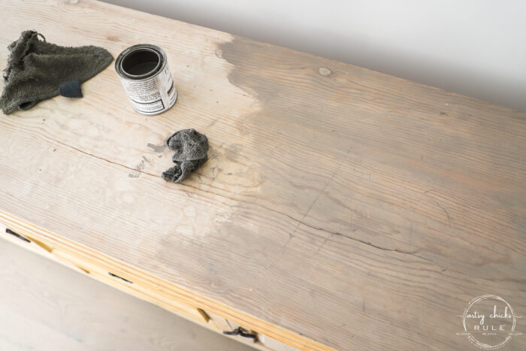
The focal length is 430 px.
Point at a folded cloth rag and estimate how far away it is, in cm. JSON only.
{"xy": [185, 154], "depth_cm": 60.5}
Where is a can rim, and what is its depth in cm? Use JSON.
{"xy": [134, 49], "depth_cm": 62.5}
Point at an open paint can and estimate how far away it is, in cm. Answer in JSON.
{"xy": [146, 78], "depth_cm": 60.0}
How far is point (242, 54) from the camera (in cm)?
73.2
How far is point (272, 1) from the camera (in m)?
0.761
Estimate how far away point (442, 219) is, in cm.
58.0
